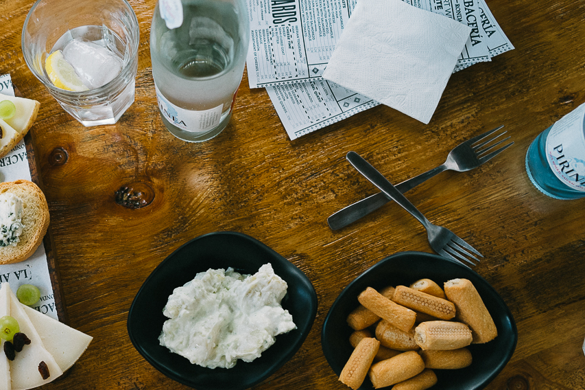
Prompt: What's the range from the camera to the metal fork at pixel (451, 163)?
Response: 54.7 cm

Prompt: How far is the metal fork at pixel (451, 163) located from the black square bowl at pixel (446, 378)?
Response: 20.0 cm

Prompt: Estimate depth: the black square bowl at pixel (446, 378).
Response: 50.4 cm

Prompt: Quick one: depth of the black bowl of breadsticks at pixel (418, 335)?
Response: 48.2 cm

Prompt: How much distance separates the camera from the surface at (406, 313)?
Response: 48.0 cm

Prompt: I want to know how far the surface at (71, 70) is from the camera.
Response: 52.2 cm

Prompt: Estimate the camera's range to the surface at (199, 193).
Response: 54.9 cm

